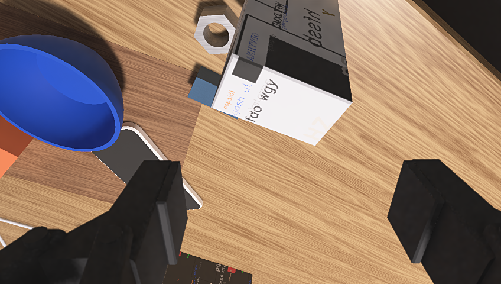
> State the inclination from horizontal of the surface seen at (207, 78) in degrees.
89
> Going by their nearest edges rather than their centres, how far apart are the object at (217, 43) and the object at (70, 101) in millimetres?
66
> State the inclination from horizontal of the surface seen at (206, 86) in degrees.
0
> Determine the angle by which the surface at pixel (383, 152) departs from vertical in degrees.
90
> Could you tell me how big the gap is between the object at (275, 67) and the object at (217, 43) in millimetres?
6
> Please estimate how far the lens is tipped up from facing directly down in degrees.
48
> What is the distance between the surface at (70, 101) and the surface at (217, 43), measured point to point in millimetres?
145
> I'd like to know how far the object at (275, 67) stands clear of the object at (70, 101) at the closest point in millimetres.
94
